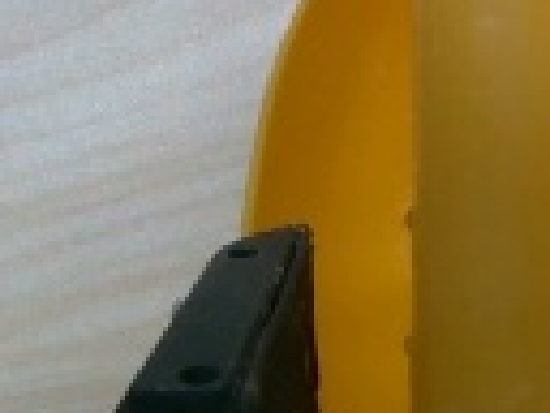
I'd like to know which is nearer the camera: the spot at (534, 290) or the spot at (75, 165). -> the spot at (534, 290)
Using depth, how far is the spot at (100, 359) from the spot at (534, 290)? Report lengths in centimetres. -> 13.0 cm
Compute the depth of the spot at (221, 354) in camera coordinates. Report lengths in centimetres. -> 7.9 cm
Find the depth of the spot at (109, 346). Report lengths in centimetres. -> 18.5 cm
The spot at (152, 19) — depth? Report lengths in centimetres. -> 18.4 cm
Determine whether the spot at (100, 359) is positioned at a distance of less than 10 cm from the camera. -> no
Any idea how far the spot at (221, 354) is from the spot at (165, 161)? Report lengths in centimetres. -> 10.8 cm
